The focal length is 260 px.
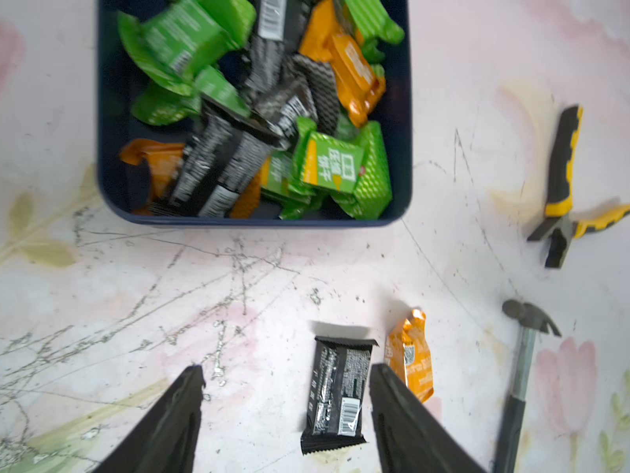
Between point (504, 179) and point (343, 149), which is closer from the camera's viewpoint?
point (343, 149)

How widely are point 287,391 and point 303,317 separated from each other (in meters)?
0.055

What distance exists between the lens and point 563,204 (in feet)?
1.029

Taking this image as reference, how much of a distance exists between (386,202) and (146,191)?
17.0cm

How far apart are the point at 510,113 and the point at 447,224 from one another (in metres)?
0.148

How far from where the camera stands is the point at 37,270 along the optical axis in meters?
0.148

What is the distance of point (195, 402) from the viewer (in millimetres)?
86

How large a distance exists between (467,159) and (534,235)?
0.108 m

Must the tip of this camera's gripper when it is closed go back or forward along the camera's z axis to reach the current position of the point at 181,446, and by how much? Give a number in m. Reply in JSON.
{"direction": "back", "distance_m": 0.019}

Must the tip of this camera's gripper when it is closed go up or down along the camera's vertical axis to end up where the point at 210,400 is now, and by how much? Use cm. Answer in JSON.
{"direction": "down", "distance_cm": 6.2}

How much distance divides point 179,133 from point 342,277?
16.5cm

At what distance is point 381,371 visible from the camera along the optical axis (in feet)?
0.314

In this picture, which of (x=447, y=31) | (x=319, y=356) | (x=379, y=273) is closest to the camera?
(x=319, y=356)

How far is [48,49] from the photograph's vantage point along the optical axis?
5.96 inches

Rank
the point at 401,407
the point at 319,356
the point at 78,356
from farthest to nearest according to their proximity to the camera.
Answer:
the point at 319,356 → the point at 78,356 → the point at 401,407

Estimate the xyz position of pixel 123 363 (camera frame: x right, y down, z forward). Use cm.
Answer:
(-12.8, 7.9, 16.5)

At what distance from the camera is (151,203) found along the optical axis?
153 mm

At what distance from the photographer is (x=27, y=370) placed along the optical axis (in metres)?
0.145

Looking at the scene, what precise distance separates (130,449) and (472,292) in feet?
0.985

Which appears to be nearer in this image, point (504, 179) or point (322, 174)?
point (322, 174)

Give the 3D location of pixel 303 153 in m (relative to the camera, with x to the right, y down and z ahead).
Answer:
(-0.008, -0.051, 0.172)

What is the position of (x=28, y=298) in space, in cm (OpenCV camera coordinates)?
(-17.7, 3.6, 14.6)

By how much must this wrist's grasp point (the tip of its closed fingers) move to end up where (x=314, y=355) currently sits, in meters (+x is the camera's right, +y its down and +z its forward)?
(0.008, 0.042, 0.122)

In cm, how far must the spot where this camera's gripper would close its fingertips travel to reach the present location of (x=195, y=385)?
3.1

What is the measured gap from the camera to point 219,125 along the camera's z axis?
136mm

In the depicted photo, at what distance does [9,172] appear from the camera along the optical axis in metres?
0.143

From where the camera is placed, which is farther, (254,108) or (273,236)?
(273,236)
